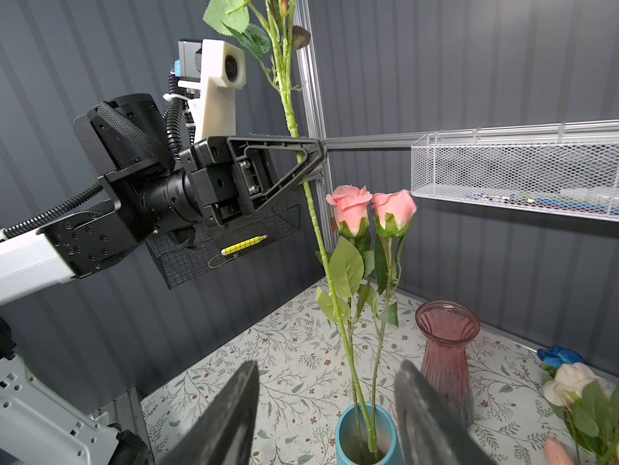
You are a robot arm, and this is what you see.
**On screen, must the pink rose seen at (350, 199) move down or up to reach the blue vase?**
down

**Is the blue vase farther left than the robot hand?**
no

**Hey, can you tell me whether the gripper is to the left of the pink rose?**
yes

